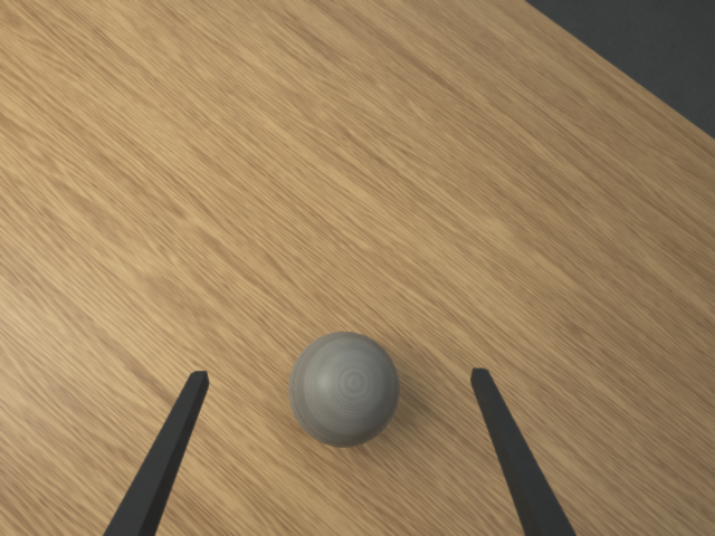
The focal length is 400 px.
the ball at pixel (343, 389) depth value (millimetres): 211
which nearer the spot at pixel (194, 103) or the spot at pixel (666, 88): spot at pixel (194, 103)
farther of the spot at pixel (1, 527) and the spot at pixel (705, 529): spot at pixel (705, 529)
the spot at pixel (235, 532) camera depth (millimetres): 235
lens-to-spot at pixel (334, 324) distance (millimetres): 290
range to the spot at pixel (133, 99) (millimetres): 321
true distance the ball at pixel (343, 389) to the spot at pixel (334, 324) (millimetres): 83
